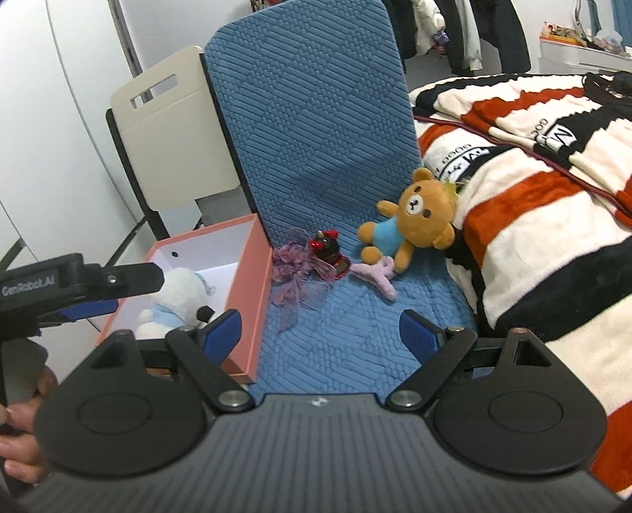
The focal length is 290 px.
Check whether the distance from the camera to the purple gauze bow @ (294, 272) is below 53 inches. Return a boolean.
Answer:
True
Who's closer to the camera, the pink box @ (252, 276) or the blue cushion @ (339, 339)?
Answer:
blue cushion
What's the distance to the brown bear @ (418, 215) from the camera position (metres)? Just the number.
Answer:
0.465
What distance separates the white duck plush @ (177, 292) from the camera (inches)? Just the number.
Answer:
19.6
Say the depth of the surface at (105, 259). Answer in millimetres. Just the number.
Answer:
656
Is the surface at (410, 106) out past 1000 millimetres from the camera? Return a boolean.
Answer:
False
